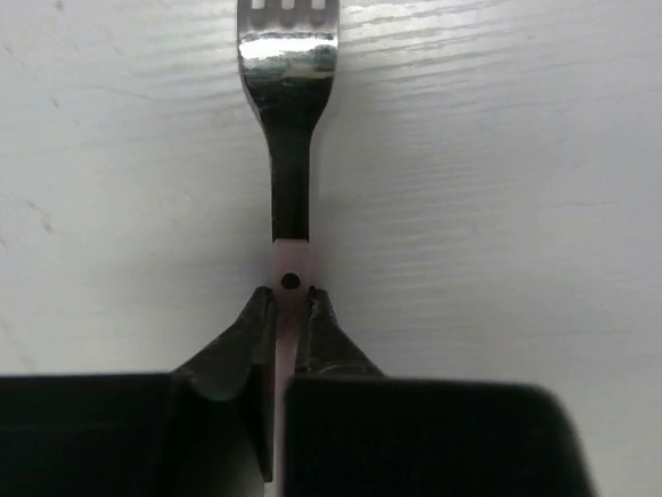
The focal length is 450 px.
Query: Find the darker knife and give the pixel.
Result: not in view
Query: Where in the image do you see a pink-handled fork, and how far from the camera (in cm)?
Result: x=287, y=63, 11.5 cm
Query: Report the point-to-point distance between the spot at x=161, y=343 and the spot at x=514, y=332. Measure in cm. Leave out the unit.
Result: 12.4
